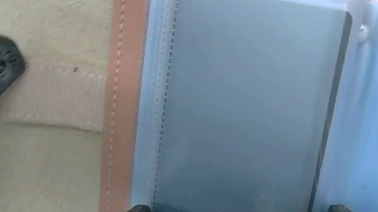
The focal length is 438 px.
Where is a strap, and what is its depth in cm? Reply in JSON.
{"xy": [57, 98], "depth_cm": 15.8}
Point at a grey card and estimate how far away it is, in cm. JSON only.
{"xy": [243, 113], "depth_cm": 13.9}
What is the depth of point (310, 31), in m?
0.130
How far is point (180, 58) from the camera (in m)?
0.139
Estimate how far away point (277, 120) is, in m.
0.138
